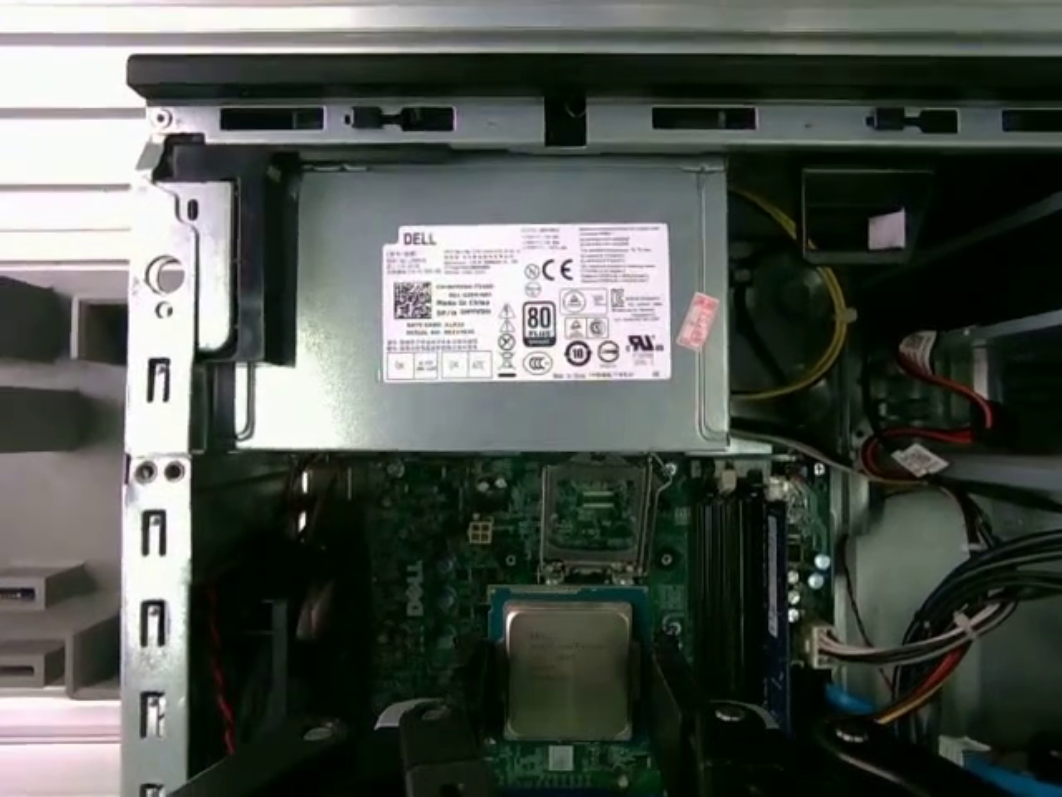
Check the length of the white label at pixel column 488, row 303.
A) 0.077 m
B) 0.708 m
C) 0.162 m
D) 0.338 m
A
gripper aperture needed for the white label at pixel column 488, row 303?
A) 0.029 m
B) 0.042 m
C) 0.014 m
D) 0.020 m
B
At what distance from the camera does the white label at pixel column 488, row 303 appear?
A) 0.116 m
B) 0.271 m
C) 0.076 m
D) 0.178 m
D
